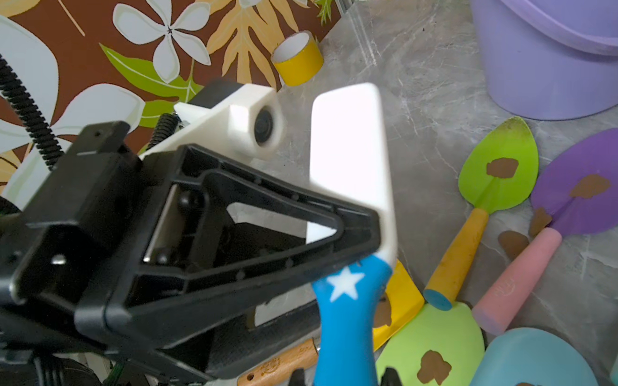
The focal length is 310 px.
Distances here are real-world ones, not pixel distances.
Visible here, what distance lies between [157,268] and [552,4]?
30.4cm

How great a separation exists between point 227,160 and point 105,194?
0.038 meters

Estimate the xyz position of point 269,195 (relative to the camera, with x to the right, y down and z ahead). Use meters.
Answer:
(-0.013, 0.001, 0.114)

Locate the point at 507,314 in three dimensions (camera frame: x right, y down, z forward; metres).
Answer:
(0.149, 0.084, 0.218)

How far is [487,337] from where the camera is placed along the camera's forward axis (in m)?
0.244

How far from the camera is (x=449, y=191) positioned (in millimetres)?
336

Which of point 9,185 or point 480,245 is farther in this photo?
point 9,185

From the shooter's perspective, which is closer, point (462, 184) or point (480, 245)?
point (480, 245)

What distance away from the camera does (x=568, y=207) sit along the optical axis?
0.853ft

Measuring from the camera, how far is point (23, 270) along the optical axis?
0.087 meters

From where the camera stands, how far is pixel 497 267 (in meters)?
0.269

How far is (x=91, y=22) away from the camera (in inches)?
18.96

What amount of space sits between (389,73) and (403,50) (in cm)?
5.3

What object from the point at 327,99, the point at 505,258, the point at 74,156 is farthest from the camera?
the point at 505,258

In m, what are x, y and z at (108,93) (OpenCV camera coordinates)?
(-0.299, -0.138, 0.516)

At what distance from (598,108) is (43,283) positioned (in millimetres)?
424

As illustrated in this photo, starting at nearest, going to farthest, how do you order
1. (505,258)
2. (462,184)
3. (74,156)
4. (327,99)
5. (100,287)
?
(100,287) < (74,156) < (327,99) < (505,258) < (462,184)

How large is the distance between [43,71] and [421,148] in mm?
506

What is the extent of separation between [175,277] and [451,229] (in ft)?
0.944

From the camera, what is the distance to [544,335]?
8.39 inches

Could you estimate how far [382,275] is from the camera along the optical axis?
10.3 cm

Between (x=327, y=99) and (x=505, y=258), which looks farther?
(x=505, y=258)

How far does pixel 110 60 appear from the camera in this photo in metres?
0.506
